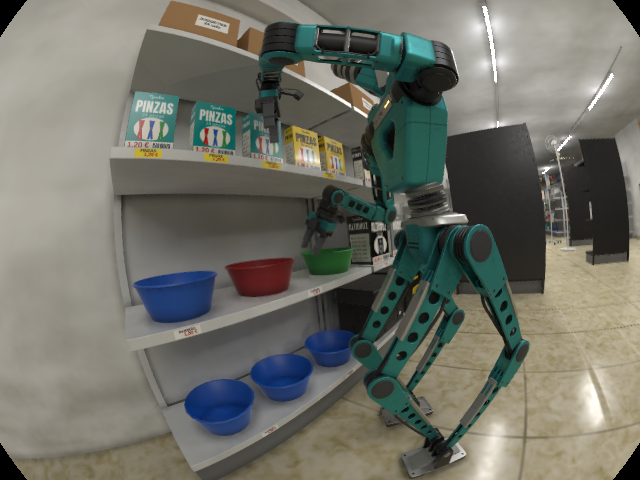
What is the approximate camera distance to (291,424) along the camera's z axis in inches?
26.40

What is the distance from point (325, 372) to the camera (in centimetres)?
91.1

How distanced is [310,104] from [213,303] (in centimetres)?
97.0

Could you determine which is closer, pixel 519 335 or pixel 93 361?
pixel 519 335

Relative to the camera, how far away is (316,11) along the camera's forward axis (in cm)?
126.8

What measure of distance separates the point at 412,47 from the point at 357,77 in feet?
1.08

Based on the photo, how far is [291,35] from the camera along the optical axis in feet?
0.97

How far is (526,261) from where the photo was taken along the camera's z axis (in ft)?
5.13

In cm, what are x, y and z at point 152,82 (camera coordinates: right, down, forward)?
(-63.2, -59.4, 54.9)

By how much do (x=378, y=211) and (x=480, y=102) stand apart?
145.99 inches

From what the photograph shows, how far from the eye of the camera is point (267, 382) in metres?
0.84

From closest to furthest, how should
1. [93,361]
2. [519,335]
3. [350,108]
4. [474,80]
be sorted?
[519,335] < [93,361] < [350,108] < [474,80]

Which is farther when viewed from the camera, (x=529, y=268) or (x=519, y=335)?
(x=529, y=268)

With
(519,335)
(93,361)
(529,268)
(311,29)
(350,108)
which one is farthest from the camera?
(529,268)

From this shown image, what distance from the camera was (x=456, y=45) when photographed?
5.019 ft

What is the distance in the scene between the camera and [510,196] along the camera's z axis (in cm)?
163.7

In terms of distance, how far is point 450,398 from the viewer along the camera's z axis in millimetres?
729

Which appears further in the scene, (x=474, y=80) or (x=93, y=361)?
(x=474, y=80)

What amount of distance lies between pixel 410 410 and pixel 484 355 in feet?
2.94

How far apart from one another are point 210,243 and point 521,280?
8.514ft

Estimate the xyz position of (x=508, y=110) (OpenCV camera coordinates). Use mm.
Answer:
(3431, -2357, 2663)

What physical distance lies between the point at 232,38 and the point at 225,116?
0.36 metres

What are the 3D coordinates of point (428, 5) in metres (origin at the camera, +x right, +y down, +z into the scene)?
(0.959, -2.072, 1.072)
